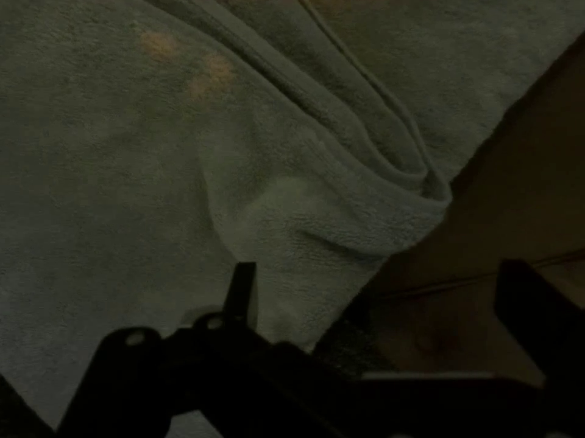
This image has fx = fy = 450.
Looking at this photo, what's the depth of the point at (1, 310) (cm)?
28.0 centimetres
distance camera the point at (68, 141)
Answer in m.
0.263 metres
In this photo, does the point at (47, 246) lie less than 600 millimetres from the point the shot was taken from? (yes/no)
Yes
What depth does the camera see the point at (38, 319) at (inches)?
10.9 inches
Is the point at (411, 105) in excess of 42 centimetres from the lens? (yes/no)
No
